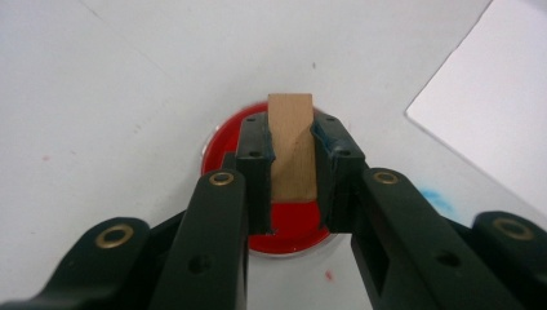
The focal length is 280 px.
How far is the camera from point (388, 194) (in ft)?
0.23

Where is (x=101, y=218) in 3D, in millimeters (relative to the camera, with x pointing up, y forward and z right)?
(-34, 149, -92)

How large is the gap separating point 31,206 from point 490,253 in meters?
0.20

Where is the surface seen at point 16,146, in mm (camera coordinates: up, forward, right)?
(5, 160, -149)

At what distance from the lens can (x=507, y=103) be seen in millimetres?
156

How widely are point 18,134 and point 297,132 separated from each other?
16.8 centimetres

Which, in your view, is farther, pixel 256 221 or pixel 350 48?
pixel 350 48

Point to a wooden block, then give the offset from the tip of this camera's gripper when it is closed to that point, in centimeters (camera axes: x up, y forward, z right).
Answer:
(292, 145), offset (-0.1, -0.6, 0.2)

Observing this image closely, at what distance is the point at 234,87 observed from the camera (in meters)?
0.17

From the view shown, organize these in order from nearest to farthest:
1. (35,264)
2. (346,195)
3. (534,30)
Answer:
(346,195) → (35,264) → (534,30)

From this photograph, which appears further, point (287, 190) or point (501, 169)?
point (501, 169)

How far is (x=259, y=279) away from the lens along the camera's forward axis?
139 millimetres

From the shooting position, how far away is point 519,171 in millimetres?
148

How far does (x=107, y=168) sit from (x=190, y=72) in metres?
0.07

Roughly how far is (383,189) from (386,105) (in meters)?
0.10

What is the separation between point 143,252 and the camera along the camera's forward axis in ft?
0.19

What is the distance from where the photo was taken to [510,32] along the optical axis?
0.17 metres

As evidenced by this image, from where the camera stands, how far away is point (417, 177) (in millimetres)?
149
